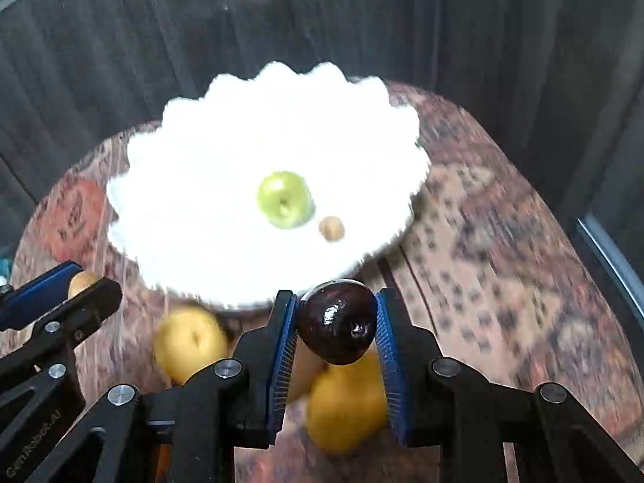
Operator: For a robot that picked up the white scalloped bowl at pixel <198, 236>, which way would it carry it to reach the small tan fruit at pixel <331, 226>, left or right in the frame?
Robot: right
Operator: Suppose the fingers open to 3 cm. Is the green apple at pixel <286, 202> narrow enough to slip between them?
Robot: no
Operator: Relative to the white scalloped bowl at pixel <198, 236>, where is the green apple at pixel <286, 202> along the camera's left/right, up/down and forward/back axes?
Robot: right by 8.5 cm, up by 3.1 cm, back by 2.3 cm
